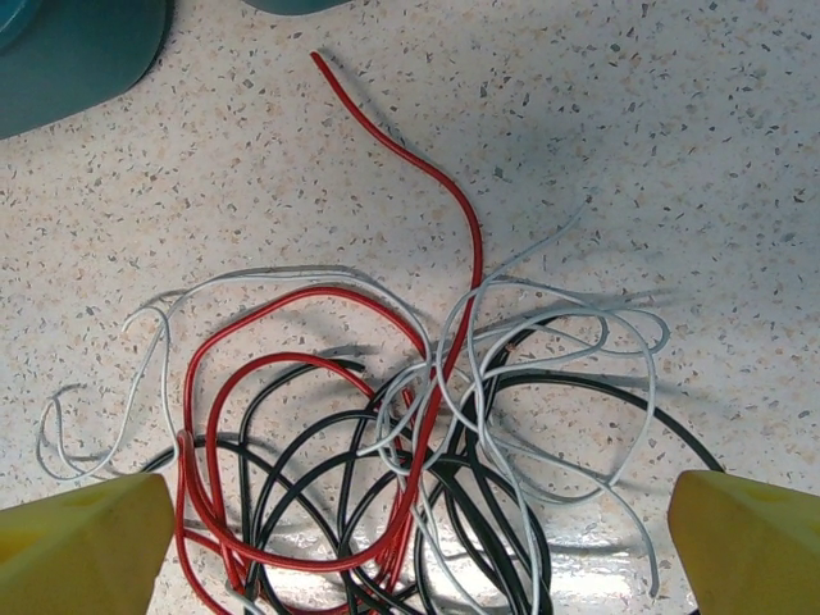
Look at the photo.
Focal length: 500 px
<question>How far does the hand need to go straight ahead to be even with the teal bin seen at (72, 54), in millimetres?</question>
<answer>~133 mm</answer>
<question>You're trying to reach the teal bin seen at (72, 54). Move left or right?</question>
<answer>left</answer>
